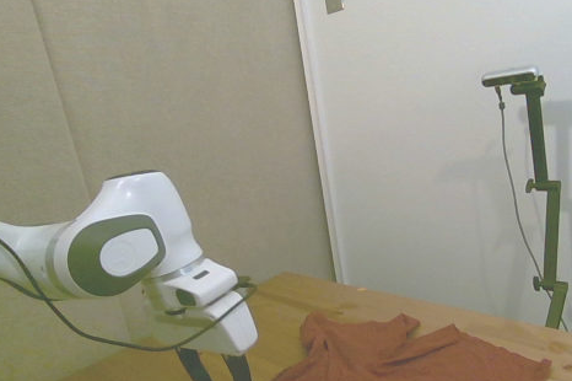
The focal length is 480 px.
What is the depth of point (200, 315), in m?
0.648
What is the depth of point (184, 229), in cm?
64.4
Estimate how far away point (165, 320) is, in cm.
70.0
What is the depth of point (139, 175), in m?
0.607
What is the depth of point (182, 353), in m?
0.722
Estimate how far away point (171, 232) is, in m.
0.624
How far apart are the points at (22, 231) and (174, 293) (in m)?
0.192
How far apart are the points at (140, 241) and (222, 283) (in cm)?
11.6
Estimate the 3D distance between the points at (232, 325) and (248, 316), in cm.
2.8
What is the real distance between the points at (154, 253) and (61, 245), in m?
0.096
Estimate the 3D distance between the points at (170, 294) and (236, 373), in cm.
14.5
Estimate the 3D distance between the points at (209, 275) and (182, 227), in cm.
7.5
